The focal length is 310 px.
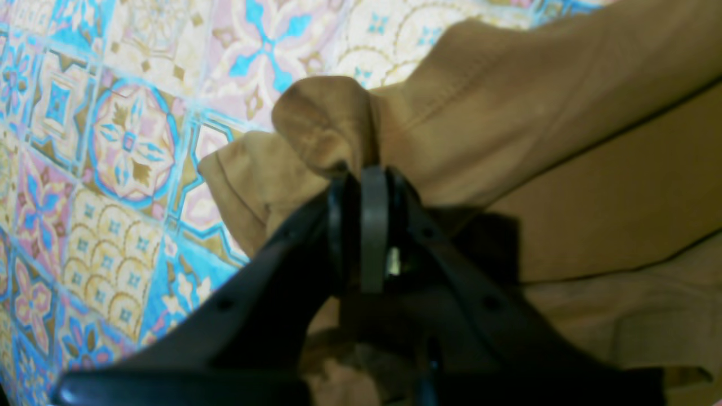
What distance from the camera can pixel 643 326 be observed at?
0.362 feet

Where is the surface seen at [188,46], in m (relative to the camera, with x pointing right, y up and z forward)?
(-0.116, 0.103, 0.197)

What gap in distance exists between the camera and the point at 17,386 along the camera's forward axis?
276 millimetres

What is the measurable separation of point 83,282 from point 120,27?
195 mm

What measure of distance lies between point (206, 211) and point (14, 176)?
21.7 centimetres

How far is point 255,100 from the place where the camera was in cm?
18.4

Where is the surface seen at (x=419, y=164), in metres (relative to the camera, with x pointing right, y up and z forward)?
(0.021, 0.017, 0.126)

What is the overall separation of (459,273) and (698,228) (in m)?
0.11

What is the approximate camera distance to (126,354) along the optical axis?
0.754ft

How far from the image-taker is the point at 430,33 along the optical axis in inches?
5.90

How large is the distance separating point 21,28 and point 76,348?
27.6 cm

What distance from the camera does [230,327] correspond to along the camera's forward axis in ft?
0.19

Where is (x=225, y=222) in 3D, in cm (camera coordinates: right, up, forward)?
(-7.8, -0.9, 16.9)

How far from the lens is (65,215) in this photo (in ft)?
0.79

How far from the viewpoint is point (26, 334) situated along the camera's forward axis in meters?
0.27

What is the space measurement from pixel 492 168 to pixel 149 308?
0.809 feet

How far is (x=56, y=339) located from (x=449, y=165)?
0.35 metres

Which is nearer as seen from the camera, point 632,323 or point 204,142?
point 632,323

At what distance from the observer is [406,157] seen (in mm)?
128

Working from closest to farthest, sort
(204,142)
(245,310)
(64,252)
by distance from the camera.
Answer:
(245,310) → (204,142) → (64,252)

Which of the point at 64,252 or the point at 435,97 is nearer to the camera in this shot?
the point at 435,97

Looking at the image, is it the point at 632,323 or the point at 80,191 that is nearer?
the point at 632,323

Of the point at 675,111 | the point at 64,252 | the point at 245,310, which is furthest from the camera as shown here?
the point at 64,252
